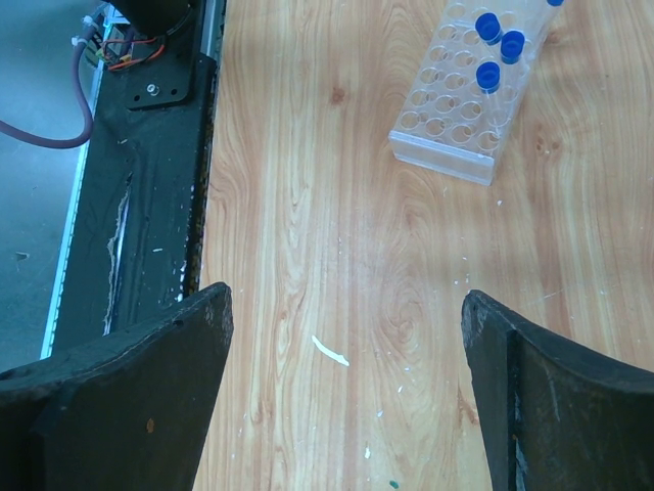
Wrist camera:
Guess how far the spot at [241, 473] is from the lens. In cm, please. 31.3 cm.
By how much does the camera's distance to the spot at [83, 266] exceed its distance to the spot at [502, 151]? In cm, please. 8.8 cm.
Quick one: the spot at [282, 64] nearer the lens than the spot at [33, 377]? No.
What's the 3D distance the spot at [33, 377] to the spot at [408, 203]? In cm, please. 27.8 cm.
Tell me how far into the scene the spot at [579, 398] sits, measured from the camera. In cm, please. 6.5 cm.
